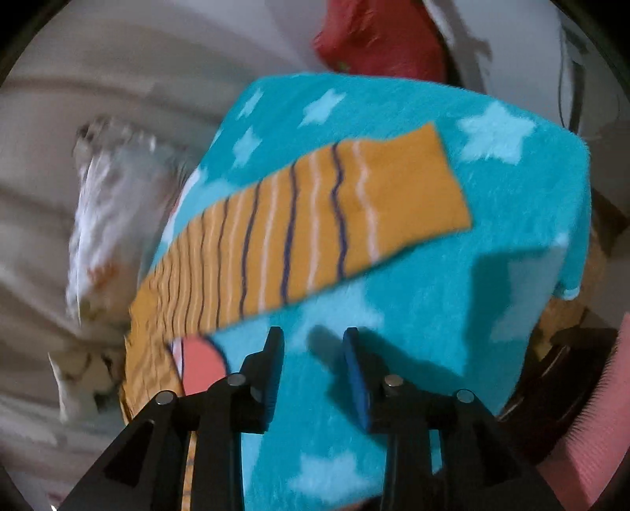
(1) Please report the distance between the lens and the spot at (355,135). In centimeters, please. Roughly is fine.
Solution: ~14 centimeters
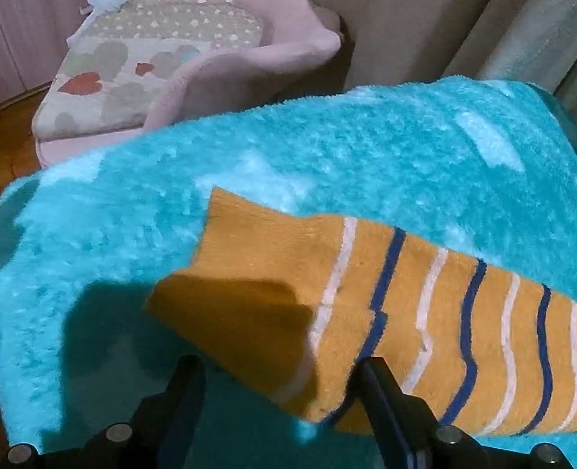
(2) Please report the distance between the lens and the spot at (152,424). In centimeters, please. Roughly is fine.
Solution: ~7 centimeters
